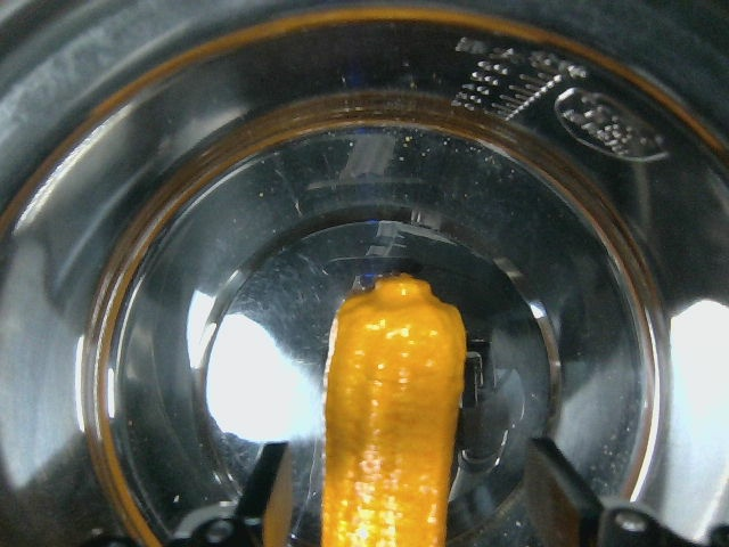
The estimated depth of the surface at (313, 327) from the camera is 8.0in.
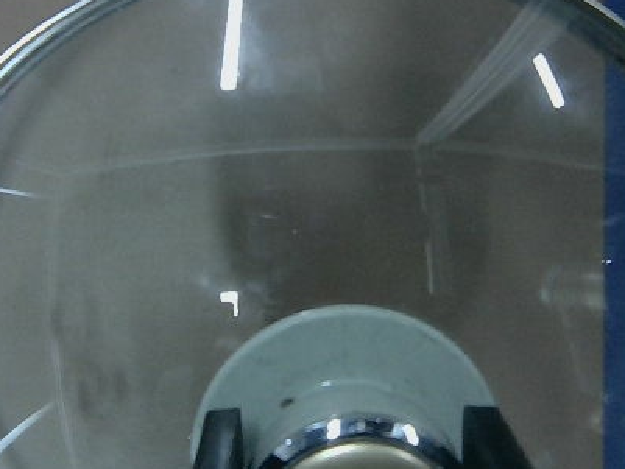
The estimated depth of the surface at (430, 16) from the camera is 8.4in.
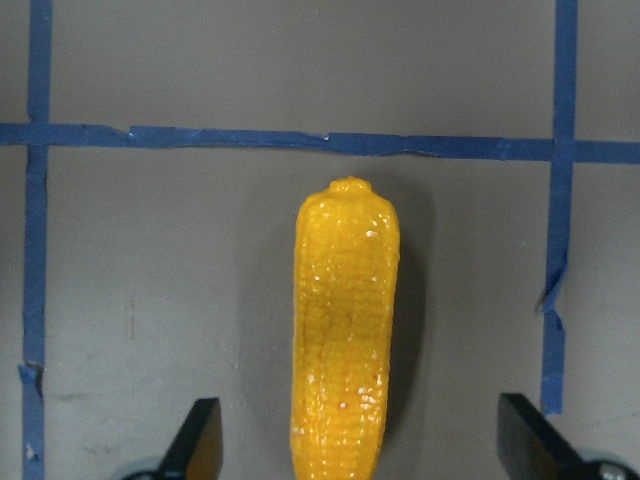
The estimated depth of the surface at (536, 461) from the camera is 4.7in.
